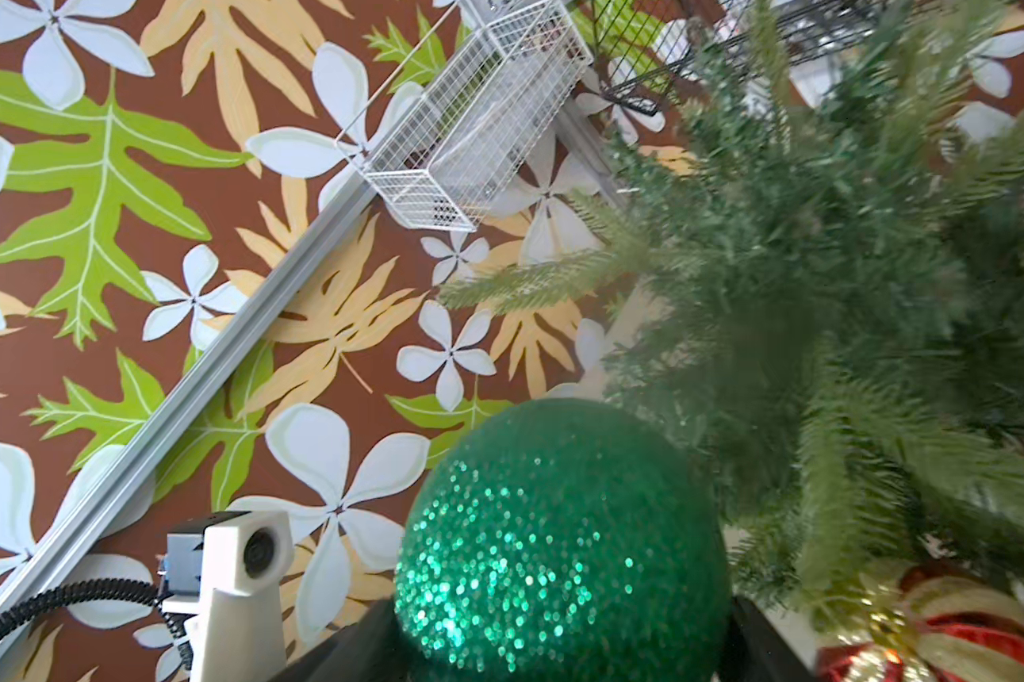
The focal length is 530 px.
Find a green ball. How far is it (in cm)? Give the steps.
Pixel: (563, 576)
Edges: (400, 553), (725, 632)
Size in the image = √((725 − 400)² + (632 − 553)²) = 334 px
Actual size ≈ 5.4 cm
Distance = focal length × actual size / size in the image = 530 × 5.4 / 334 = 8.6 cm
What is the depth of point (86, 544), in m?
0.500
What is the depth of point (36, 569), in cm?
48.0
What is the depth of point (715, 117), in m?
0.225
